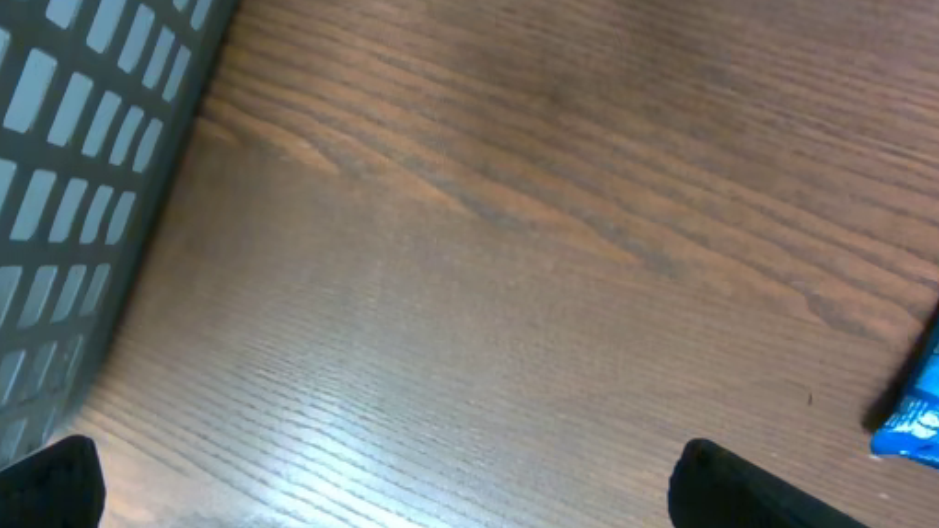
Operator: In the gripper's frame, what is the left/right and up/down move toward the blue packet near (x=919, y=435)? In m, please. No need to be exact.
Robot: The gripper should go 0.24 m to the right and 0.11 m down.
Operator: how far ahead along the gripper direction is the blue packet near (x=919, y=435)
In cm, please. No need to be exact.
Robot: 13 cm more.
